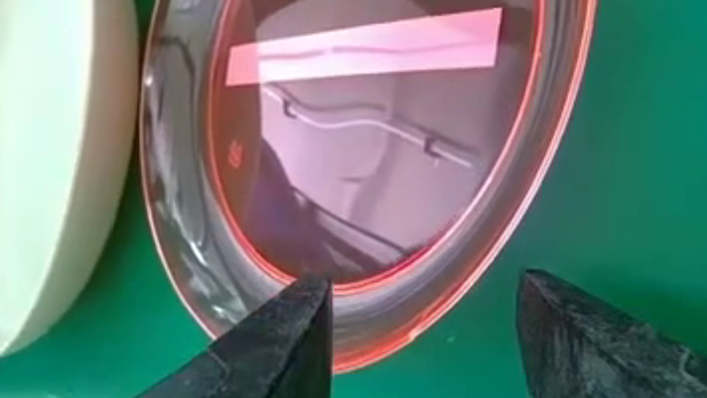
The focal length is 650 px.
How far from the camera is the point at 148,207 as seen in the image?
0.718 feet

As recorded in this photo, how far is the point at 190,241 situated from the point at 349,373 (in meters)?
0.079

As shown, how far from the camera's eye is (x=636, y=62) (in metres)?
0.107

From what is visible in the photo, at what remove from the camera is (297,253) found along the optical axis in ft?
0.548

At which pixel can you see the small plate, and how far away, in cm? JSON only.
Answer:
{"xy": [367, 92], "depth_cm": 15.7}

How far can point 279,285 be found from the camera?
169 mm

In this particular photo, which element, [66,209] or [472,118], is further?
[66,209]

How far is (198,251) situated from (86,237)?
0.225 ft

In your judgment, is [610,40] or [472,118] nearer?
[610,40]

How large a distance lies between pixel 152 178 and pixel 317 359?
0.150m

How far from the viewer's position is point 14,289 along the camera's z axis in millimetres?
307

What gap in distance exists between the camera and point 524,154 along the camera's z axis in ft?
0.400

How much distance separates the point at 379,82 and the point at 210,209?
0.239 feet

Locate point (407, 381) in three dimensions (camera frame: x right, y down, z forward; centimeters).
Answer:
(1.1, 3.8, 13.5)

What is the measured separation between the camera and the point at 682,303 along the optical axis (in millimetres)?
97

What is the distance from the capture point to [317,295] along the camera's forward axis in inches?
3.74

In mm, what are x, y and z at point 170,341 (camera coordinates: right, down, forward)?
(-60, 47, 213)

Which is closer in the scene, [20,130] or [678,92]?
[678,92]
